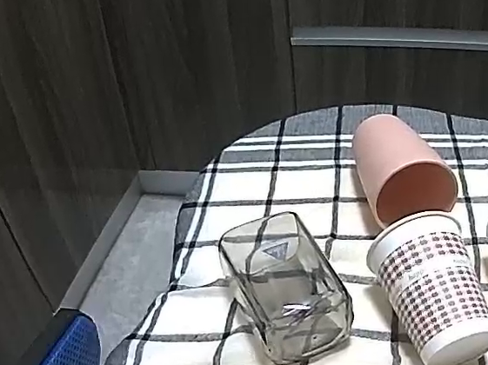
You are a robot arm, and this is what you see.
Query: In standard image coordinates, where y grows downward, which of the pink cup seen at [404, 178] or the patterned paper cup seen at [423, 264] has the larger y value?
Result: The patterned paper cup
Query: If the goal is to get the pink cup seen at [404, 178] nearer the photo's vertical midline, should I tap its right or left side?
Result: Right
